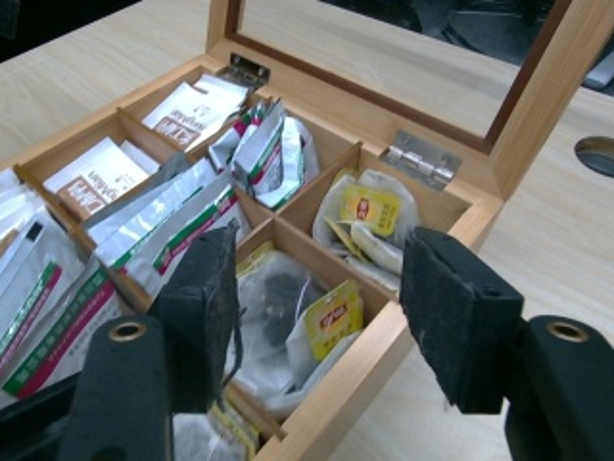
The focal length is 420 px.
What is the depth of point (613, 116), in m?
0.354
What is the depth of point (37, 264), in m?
0.184
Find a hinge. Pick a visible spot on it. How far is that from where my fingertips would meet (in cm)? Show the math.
Where the fingertips would meet: at (316, 254), depth ≈ 11.2 cm
Hinge: at (417, 158), depth ≈ 22.3 cm
Forward = object depth - fingertip depth = 22.3 - 11.2 = 11.1 cm
Right of the fingertips ≈ 6.3 cm
Down from the fingertips ≈ -4.5 cm
Straight-line distance = √(forward² + right² + down²) = √(11.1² + 6.3² + (-4.5)²) = 13.5 cm
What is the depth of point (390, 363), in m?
0.190
